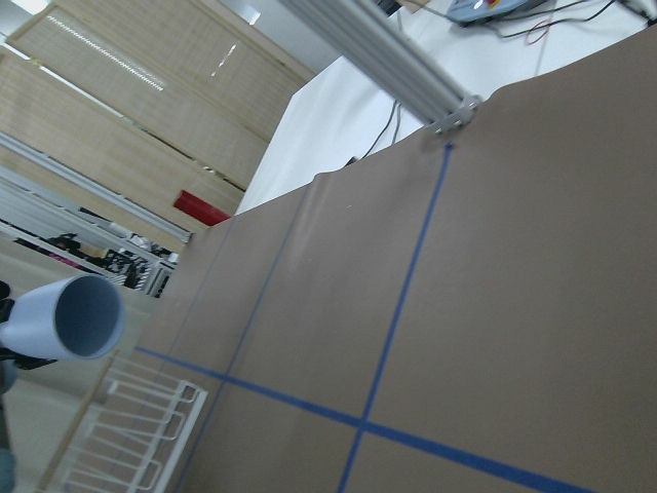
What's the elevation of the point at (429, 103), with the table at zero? 2.1 in
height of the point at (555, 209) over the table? 0.0 in
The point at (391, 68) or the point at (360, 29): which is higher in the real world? the point at (360, 29)
